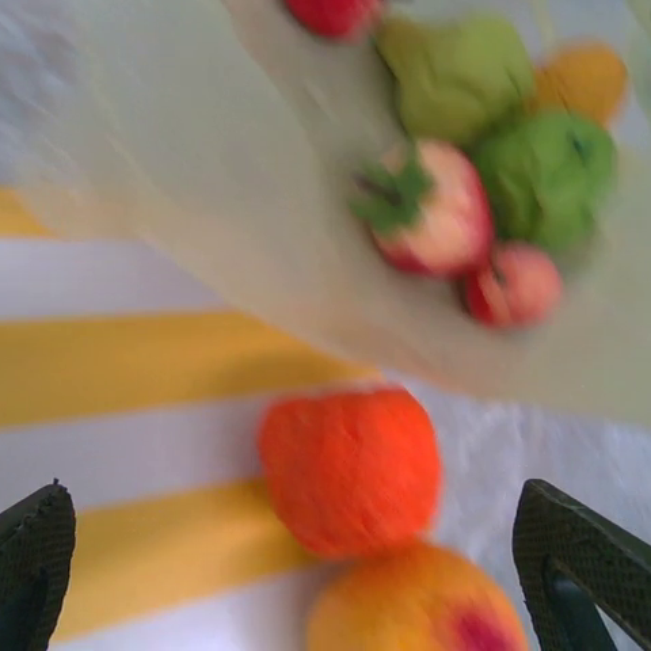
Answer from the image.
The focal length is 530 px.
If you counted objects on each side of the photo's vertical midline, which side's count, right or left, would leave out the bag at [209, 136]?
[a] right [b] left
a
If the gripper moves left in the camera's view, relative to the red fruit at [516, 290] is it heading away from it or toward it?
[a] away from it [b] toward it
a
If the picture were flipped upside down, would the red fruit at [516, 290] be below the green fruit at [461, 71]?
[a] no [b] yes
a
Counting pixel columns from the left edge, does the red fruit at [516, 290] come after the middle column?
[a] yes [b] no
a
